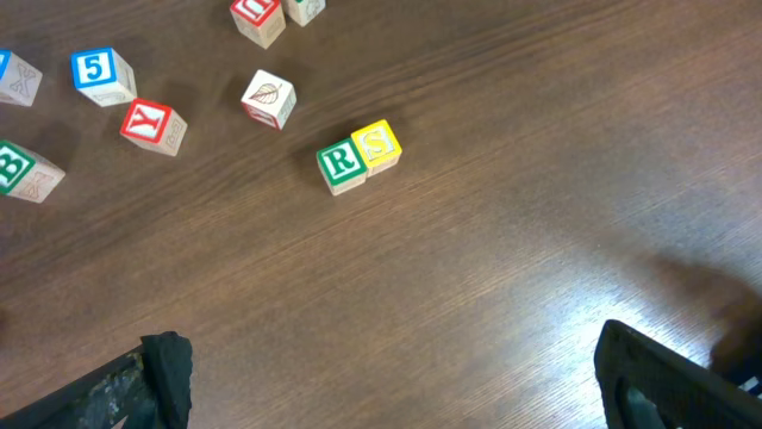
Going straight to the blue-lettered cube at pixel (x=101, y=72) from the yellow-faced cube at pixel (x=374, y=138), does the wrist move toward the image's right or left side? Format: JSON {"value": "left"}
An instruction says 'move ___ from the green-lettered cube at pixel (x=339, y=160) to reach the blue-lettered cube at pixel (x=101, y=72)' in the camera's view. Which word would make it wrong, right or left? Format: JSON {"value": "right"}
